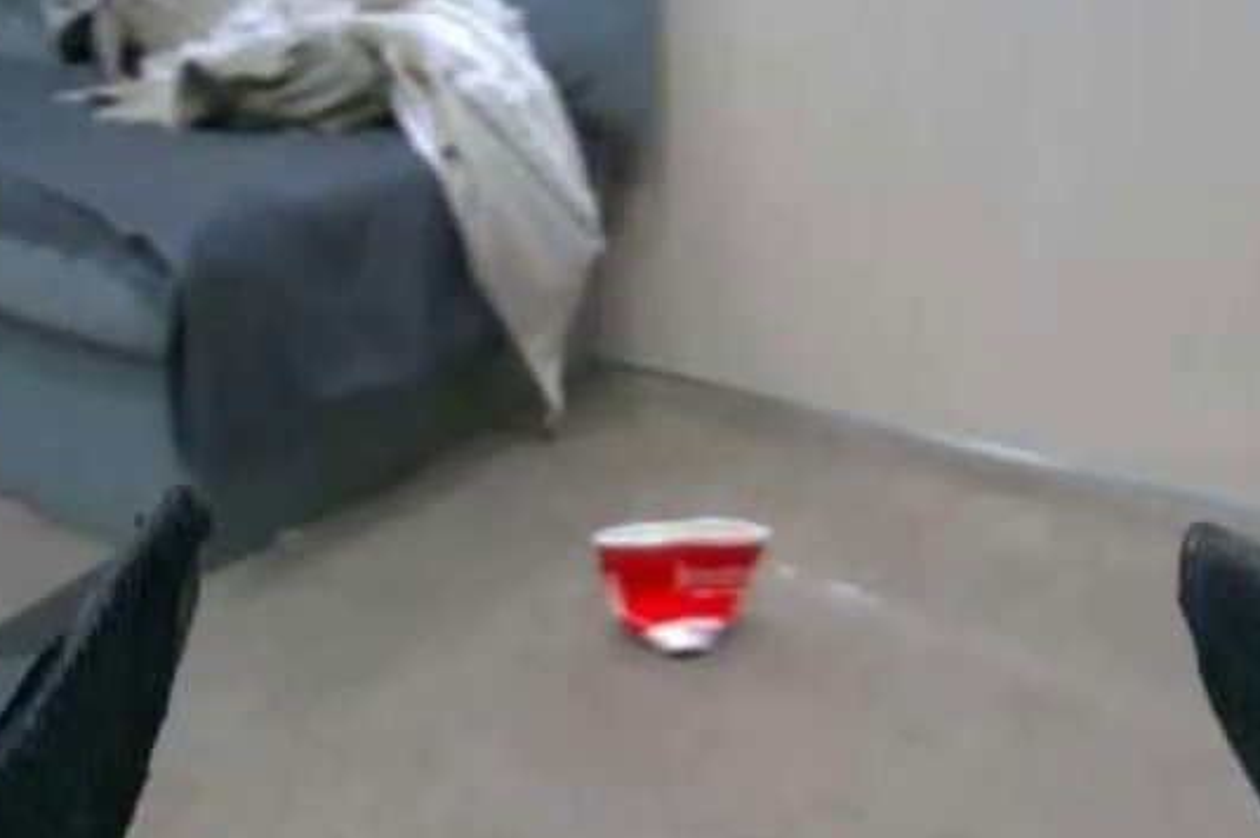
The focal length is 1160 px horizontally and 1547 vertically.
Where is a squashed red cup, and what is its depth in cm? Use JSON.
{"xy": [679, 580], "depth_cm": 103.8}
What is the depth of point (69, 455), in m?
1.186
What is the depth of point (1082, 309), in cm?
137.5
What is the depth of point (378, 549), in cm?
119.7
